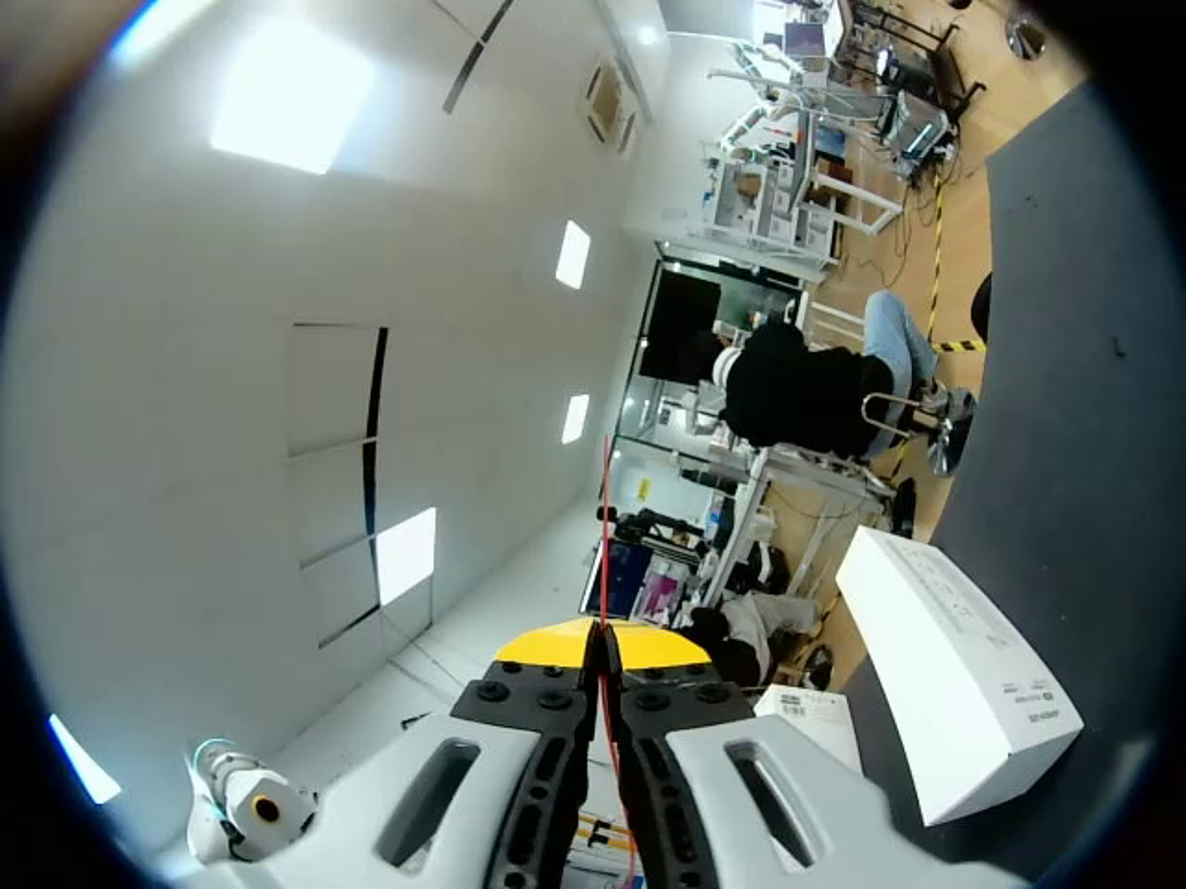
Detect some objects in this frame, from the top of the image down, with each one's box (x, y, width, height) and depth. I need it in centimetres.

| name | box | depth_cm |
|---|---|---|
| white cardboard box | [769, 217, 24, 26] | 339.9 |
| ceiling light panel | [556, 220, 35, 69] | 340.7 |
| ceiling light panel | [561, 394, 28, 50] | 487.7 |
| ceiling light panel | [376, 507, 61, 99] | 237.1 |
| white cardboard box | [754, 683, 110, 91] | 30.7 |

